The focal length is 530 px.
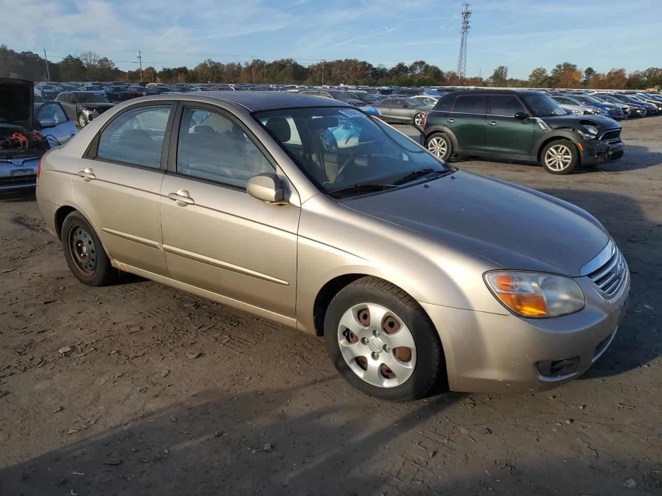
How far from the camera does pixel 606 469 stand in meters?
2.53

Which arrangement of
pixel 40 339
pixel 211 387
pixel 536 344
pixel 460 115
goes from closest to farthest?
1. pixel 536 344
2. pixel 211 387
3. pixel 40 339
4. pixel 460 115

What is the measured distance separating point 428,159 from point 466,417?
215 centimetres

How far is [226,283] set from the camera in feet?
11.9

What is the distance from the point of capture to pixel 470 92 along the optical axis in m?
12.7

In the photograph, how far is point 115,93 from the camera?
34.6m

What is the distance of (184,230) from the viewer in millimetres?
3721

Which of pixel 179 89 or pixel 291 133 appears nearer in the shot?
pixel 291 133

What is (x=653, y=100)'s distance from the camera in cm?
3903

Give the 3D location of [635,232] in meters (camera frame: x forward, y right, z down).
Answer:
(6.57, 3.77, -0.20)

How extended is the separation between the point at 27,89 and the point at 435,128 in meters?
8.70

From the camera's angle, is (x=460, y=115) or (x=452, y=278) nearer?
(x=452, y=278)

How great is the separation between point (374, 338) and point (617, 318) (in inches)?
53.4

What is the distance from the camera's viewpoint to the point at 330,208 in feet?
10.3

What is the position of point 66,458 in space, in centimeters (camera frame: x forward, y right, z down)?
(263, -131, 104)

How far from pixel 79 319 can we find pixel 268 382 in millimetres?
1863

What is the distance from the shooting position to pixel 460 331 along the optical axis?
271 centimetres

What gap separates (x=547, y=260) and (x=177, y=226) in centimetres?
244

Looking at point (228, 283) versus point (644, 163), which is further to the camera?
point (644, 163)

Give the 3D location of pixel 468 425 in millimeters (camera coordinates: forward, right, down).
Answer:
(2881, 748, 964)

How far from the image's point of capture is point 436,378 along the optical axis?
9.45 feet

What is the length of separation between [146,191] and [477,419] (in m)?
2.76

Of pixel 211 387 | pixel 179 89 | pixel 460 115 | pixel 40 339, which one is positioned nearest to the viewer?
pixel 211 387
